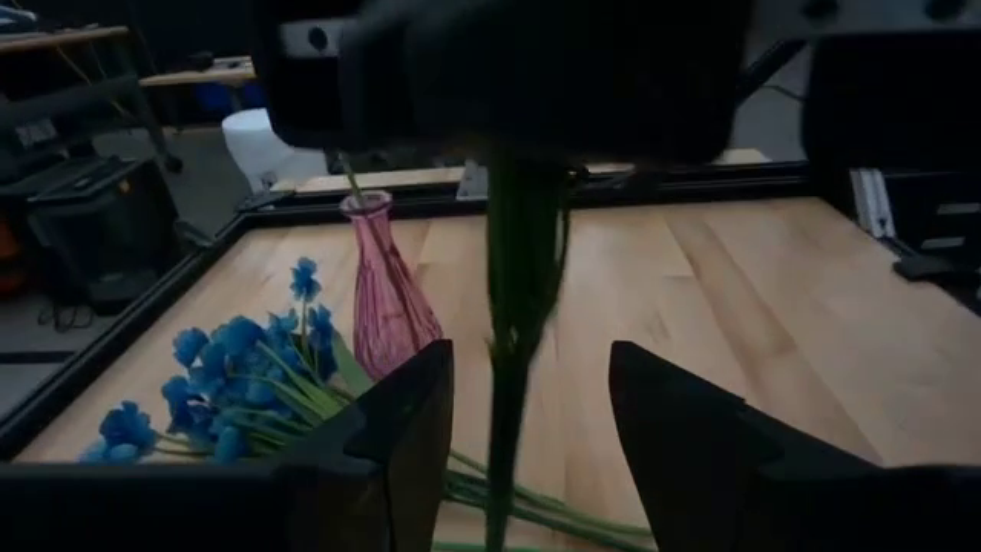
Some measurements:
the red vase L/R: left
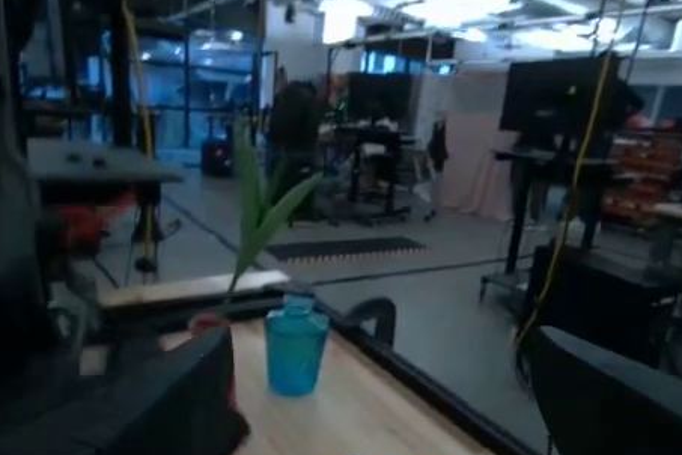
the blue vase L/R: left
